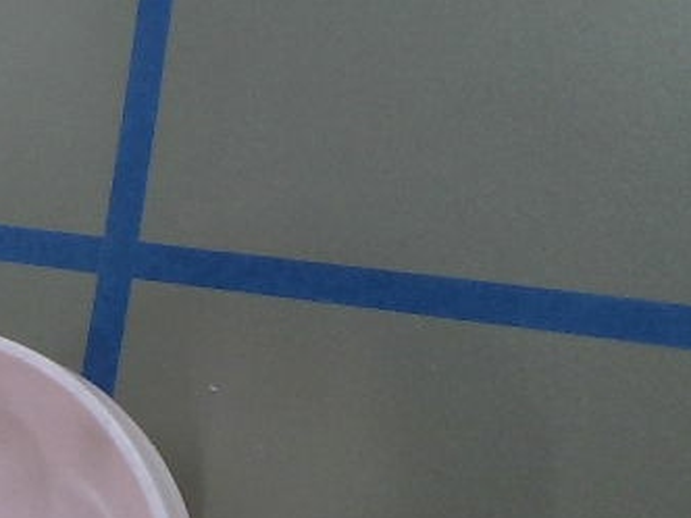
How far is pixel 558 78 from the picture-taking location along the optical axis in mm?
241

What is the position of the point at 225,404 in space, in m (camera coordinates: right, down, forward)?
(-0.031, 0.037, 0.244)

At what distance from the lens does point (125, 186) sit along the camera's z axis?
25.5 cm

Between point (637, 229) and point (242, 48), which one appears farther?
point (242, 48)

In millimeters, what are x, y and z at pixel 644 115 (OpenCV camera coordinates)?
(71, -34, 237)

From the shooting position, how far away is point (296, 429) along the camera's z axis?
241 mm

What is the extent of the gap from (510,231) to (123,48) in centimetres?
11.6

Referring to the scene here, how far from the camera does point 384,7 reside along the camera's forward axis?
25.0 cm

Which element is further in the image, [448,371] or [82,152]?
[82,152]

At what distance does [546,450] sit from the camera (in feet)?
0.760

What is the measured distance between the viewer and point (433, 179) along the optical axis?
243mm

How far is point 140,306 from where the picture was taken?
0.251 metres

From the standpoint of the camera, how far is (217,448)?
0.798 ft

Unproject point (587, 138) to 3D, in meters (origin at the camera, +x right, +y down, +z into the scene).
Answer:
(0.058, -0.029, 0.238)

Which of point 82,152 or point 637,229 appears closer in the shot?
point 637,229

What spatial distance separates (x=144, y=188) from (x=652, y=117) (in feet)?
0.423

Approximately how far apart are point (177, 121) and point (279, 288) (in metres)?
0.054

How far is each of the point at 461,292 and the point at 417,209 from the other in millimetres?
23

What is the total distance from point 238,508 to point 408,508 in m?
0.042

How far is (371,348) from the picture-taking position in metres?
0.240

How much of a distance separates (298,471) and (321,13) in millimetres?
118
